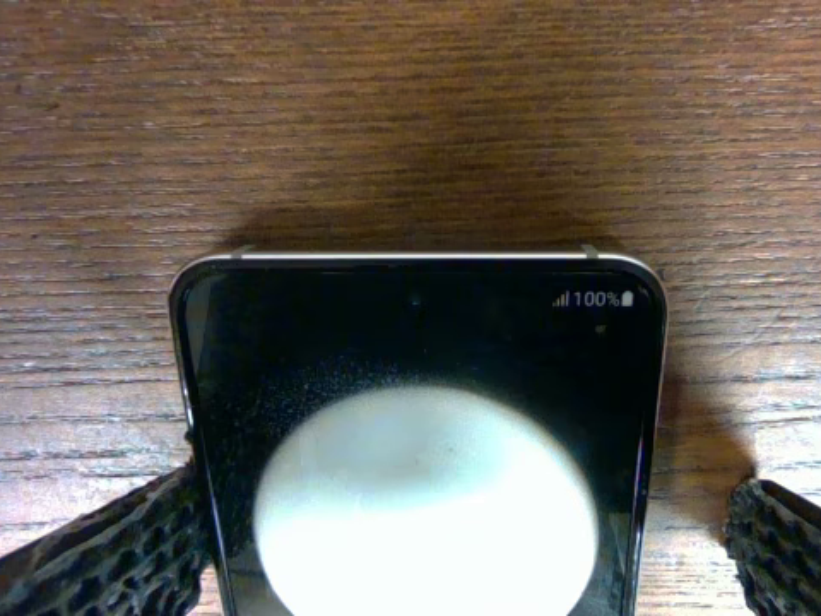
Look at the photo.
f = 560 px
Question: Is the phone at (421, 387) at a distance of less than 6 centimetres from the tips of the gripper fingers? (Y/N)
Answer: Y

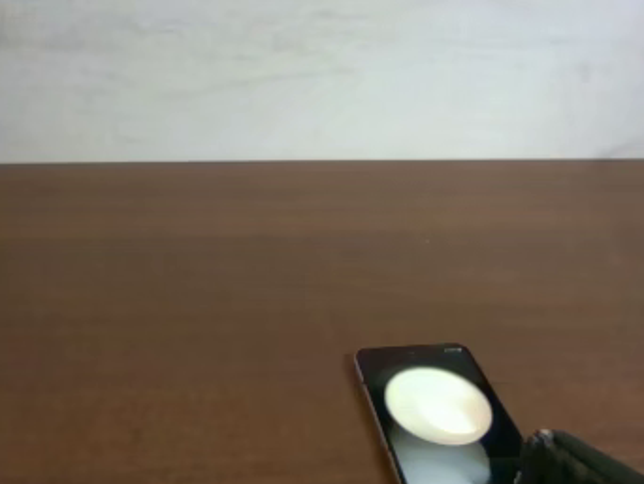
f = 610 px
Question: Is the phone at a distance of less than 10 centimetres from the tips of the gripper fingers? (Y/N)
Answer: N

